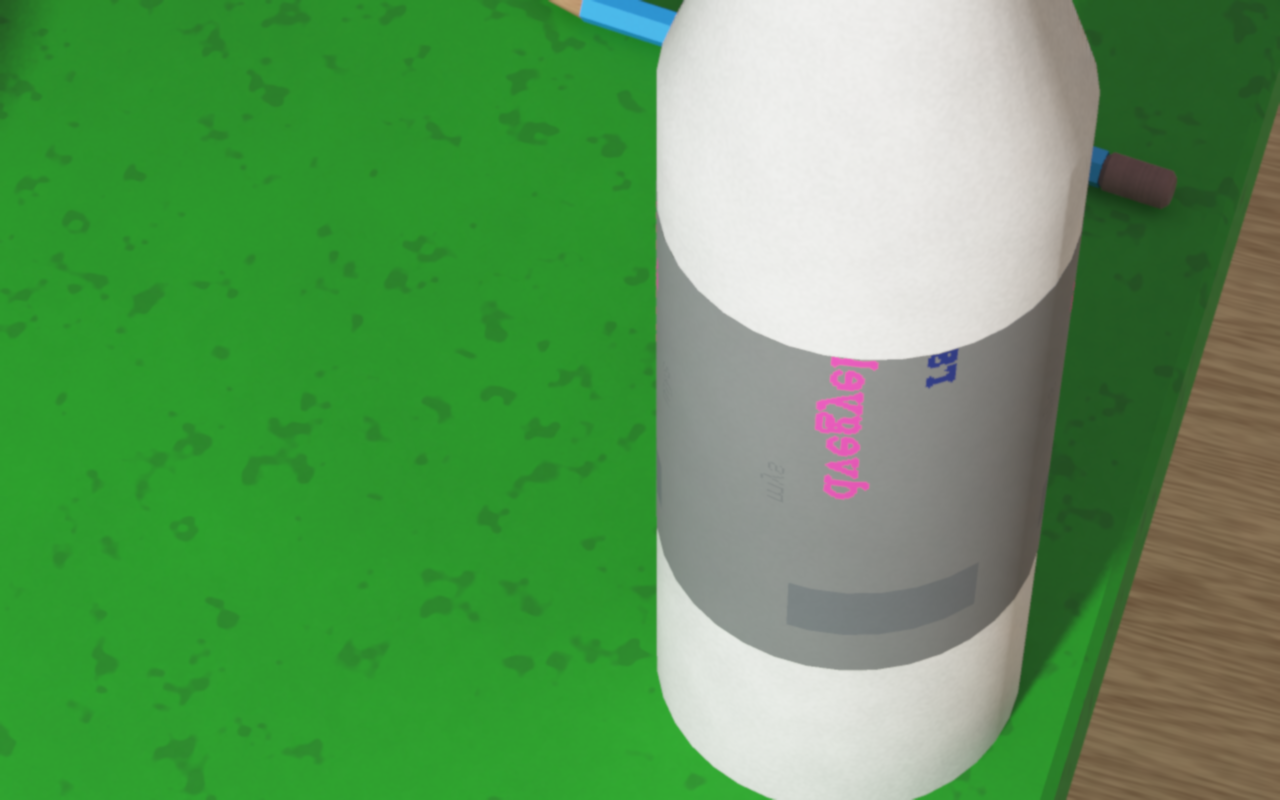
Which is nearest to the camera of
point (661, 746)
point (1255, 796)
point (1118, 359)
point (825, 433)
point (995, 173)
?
point (995, 173)

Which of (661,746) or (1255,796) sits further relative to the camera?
(1255,796)

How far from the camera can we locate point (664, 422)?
21.59 inches

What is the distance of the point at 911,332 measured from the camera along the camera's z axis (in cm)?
49.9

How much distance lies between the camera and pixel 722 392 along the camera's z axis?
522 millimetres

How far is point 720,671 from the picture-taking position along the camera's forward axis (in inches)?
22.67

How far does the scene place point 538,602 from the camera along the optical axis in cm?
61.8

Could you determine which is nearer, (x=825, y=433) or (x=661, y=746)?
(x=825, y=433)

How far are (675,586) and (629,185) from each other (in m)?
0.122

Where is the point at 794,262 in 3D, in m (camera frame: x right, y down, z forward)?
(0.020, -0.018, 0.490)

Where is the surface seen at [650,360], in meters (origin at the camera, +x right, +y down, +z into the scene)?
(0.002, -0.007, 0.650)

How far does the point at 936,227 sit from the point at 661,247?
5.1 cm

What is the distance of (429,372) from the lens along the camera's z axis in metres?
0.649

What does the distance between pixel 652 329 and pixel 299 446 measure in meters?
0.066

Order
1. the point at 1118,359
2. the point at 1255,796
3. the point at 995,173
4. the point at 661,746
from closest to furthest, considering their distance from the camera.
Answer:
the point at 995,173 < the point at 661,746 < the point at 1118,359 < the point at 1255,796

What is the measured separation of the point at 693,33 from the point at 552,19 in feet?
0.699

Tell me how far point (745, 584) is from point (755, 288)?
69mm

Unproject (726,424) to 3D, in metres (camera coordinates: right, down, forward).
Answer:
(0.012, 0.003, 0.526)

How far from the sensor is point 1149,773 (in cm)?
133.6

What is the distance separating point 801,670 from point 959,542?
0.122 feet

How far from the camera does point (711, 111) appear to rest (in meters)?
0.488

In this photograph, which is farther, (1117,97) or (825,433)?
(1117,97)

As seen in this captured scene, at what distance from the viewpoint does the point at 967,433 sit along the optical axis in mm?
521
